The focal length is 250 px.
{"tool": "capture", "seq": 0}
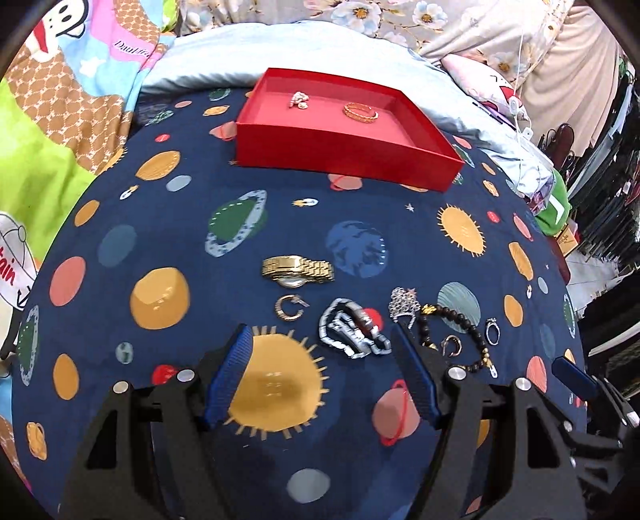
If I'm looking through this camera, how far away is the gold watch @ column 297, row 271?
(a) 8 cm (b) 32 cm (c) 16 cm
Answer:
(c)
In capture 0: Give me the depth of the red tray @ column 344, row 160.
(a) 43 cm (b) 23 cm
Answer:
(b)
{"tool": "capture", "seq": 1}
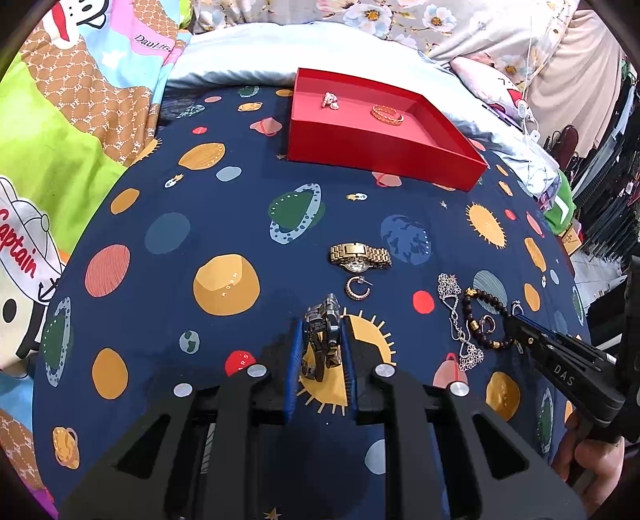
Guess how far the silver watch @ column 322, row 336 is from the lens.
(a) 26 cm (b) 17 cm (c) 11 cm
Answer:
(c)
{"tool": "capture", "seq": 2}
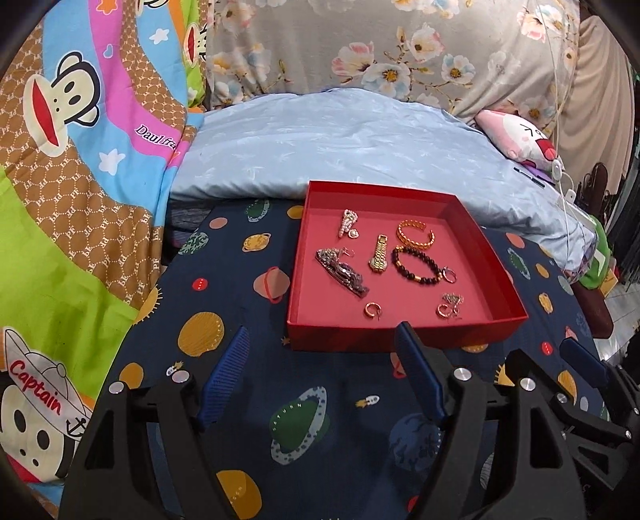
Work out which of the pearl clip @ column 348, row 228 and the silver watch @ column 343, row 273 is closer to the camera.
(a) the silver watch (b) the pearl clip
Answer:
(a)
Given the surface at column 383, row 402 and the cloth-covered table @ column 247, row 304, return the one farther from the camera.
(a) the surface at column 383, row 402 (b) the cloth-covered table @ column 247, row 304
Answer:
(b)
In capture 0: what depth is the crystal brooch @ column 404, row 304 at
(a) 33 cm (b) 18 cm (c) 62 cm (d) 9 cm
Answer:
(b)
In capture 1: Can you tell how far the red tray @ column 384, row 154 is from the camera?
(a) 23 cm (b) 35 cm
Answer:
(a)
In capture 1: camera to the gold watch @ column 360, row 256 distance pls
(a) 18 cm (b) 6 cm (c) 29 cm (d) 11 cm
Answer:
(a)
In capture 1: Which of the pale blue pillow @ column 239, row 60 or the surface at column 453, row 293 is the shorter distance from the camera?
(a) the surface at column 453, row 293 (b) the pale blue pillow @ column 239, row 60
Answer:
(a)
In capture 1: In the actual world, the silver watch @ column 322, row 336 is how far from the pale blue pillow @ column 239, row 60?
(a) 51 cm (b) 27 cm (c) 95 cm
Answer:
(a)
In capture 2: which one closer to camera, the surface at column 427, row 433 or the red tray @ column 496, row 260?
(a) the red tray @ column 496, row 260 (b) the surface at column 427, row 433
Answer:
(b)
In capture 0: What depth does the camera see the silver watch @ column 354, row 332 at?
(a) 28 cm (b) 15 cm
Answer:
(b)
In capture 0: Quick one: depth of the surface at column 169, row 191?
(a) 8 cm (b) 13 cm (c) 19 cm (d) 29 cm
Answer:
(c)
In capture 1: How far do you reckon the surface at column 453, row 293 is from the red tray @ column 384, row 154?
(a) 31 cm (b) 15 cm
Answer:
(b)
